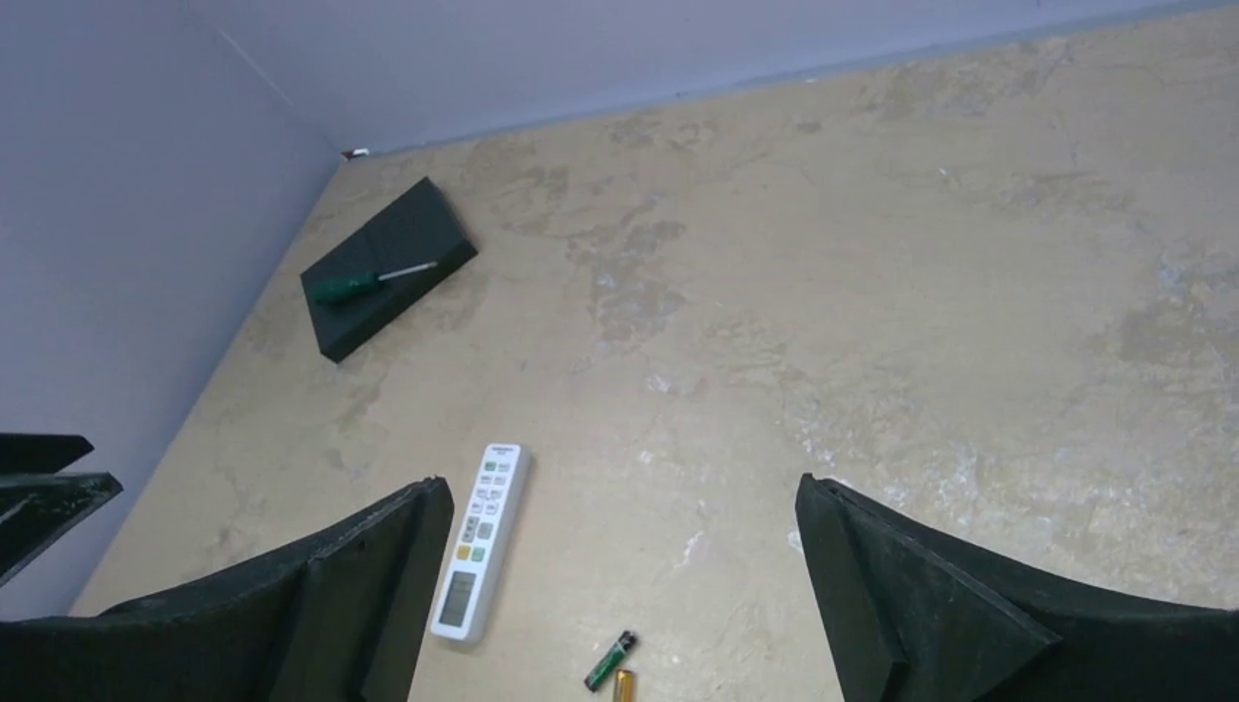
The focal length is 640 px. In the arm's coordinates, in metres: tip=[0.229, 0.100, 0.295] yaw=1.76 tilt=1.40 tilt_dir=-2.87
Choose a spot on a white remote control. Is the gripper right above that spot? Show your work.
White remote control: pixel (471, 578)
Where the gripper would land: (826, 646)
Error right in the picture ≈ -0.245 m
Error up in the picture ≈ 0.057 m
Picture right, in the arm's axes = (cos(yaw), sin(yaw)) = (cos(1.76), sin(1.76)) = (-0.188, 0.982)
Picture up, in the arm's axes = (-sin(yaw), cos(yaw)) = (-0.982, -0.188)
Move = error right · picture right + error up · picture up = -0.245 · (-0.188, 0.982) + 0.057 · (-0.982, -0.188) = (-0.010, -0.251) m
Target = tip + move = (0.229, 0.100) + (-0.010, -0.251) = (0.219, -0.151) m
Length of the move = √((-0.010)² + (-0.251)²) = 0.251 m
Lined up (within 0.02 m)? 0.251 ≥ 0.02, so no
